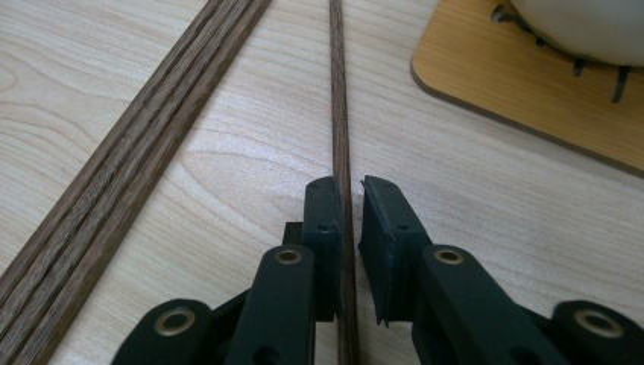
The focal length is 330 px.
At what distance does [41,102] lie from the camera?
13.3 centimetres

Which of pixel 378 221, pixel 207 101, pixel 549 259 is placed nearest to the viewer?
pixel 378 221

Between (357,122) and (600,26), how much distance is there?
2.99 inches

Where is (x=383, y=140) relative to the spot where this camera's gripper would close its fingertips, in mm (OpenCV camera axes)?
(14, -22, 9)

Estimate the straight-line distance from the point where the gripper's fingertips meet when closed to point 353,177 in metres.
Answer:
0.009

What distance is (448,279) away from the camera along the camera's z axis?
6.0cm

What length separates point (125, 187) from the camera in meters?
0.12

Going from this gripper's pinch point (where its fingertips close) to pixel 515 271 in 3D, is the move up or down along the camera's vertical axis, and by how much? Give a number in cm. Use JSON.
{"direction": "down", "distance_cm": 2.2}

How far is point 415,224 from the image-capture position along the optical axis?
0.242 feet

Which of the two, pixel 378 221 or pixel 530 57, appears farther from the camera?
pixel 530 57

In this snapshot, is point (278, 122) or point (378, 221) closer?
point (378, 221)

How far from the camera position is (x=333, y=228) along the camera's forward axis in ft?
0.24

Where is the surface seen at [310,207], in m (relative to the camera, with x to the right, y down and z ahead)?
(-0.003, 0.006, 0.081)

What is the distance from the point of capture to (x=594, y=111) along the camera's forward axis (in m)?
0.12

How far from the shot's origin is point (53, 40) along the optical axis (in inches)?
5.58

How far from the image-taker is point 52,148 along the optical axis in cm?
12.7

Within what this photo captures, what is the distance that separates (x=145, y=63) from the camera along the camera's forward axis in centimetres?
13.6

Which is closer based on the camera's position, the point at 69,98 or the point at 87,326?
the point at 87,326

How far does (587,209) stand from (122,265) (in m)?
0.16

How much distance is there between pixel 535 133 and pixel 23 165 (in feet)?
0.63

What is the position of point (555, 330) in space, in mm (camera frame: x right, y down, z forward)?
(39, 25, 55)

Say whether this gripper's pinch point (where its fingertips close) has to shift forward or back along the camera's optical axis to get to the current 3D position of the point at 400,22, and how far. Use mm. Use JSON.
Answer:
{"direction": "forward", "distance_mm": 24}

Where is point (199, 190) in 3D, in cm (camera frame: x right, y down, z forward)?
(-4.4, 0.3, 11.9)

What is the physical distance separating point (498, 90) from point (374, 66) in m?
0.05

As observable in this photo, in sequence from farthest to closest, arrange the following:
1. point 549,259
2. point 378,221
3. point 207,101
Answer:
point 207,101
point 549,259
point 378,221

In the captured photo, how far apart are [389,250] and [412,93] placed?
76 mm
